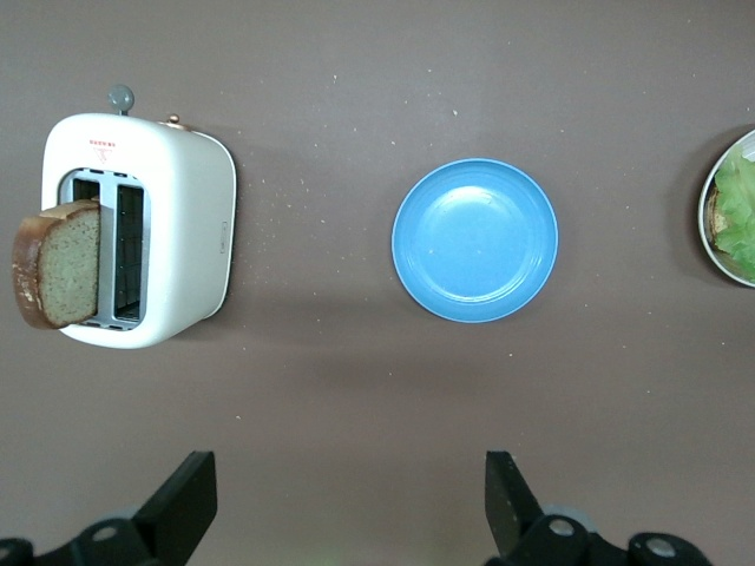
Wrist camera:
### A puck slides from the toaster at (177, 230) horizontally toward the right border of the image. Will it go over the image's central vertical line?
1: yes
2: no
1

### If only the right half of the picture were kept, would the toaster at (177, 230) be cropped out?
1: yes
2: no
1

